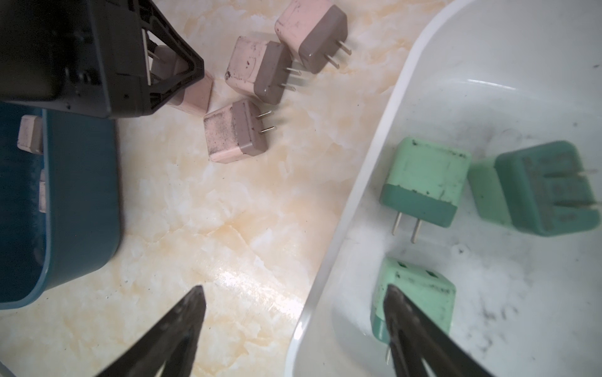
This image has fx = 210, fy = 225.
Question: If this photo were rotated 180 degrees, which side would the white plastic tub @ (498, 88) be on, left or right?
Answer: left

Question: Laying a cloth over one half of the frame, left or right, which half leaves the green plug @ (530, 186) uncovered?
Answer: left

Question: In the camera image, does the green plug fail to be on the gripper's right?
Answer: no

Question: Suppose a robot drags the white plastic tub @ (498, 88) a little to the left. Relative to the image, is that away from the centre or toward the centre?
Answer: toward the centre

